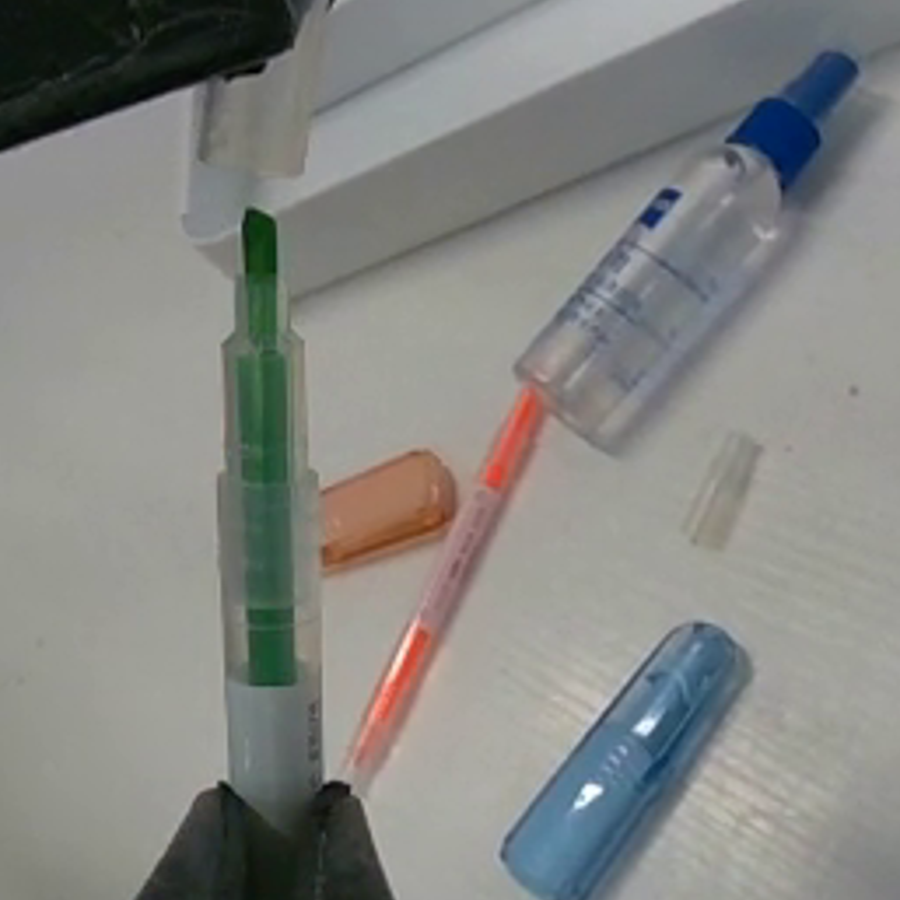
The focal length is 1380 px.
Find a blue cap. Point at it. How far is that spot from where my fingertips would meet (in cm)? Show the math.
Where the fingertips would meet: pixel (281, 829), depth ~ 14.9 cm
Blue cap: pixel (782, 127), depth ~ 38.6 cm
Forward = object depth - fingertip depth = 38.6 - 14.9 = 23.7 cm
Right of the fingertips ~ 13.2 cm
Down from the fingertips ~ -16.7 cm
Total distance = sqrt(forward**2 + right**2 + down**2) = sqrt(23.7**2 + 13.2**2 + (-16.7)**2) = 31.9 cm
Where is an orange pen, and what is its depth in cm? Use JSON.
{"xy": [464, 548], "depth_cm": 41.4}
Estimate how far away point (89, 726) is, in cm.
48.2
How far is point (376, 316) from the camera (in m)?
0.48
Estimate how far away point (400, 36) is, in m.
0.49
